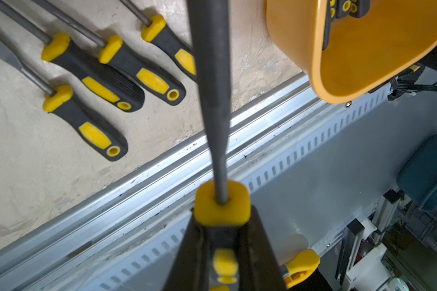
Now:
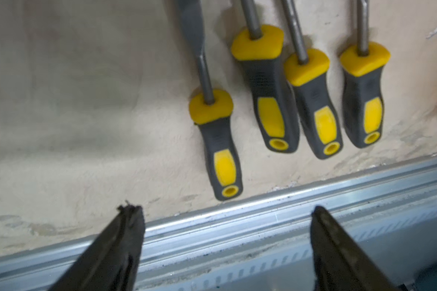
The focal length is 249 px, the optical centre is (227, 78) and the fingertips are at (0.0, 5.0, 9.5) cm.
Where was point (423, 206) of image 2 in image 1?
[332, 113]
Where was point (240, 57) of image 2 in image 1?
[48, 59]
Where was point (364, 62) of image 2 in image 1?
[148, 30]
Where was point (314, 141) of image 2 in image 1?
[156, 94]
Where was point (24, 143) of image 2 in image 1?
out of view
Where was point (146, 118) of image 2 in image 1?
[22, 122]
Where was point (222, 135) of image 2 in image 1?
[75, 113]
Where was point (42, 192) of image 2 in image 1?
out of view
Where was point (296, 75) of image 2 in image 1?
[101, 56]
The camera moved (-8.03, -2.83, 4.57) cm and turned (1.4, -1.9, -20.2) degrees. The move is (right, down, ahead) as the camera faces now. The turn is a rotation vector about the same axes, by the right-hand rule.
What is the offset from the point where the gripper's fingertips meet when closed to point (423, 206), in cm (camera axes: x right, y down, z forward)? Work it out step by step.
Same point in image 1: (332, 113)
Lens distortion: small
With the camera's turn undone = (332, 113) rotated by (-1.4, 1.9, 20.2) degrees = (322, 156)
Shift in x = 322 - 423 = -101 px
Pixels from centre = 322 - 227 = 95 px
Depth = (focal length * move right - pixels from centre * move ahead) / shift = (249 * (-8.03) - 95 * 4.57) / (-101) = (-1999.47 - 434.15) / (-101) = -2433.62 / (-101) = 24.1 cm
Right of the camera: about 19.0 cm
Down from the camera: about 11.6 cm
Offset = (right, down, depth) - fingertips = (19.0, 11.6, 24.1) - (0.0, 5.0, 9.5) = (19.0, 6.6, 14.6) cm
Between the fingers? no
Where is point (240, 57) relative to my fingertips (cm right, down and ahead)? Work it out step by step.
Same point in image 1: (48, 59)
Lens distortion: small
With the camera's turn undone = (48, 59) rotated by (-1.4, 1.9, 20.2) degrees = (77, 8)
Shift in x = 77 - 240 = -163 px
Pixels from centre = 77 - 227 = -150 px
Depth = (focal length * move right - pixels from centre * move ahead) / shift = (249 * (-8.03) - (-150) * 4.57) / (-163) = (-1999.47 - (-685.5)) / (-163) = -1313.97 / (-163) = 8.1 cm
Right of the camera = (x - centre x) * depth / focal length = (240 - 227) * 8.1 / 249 = 0.4 cm
Down from the camera = (y - centre y) * depth / focal length = (57 - 78) * 8.1 / 249 = -0.7 cm
Offset = (right, down, depth) - fingertips = (0.4, -0.7, 8.1) - (0.0, 5.0, 9.5) = (0.4, -5.7, -1.4) cm
Between the fingers? no
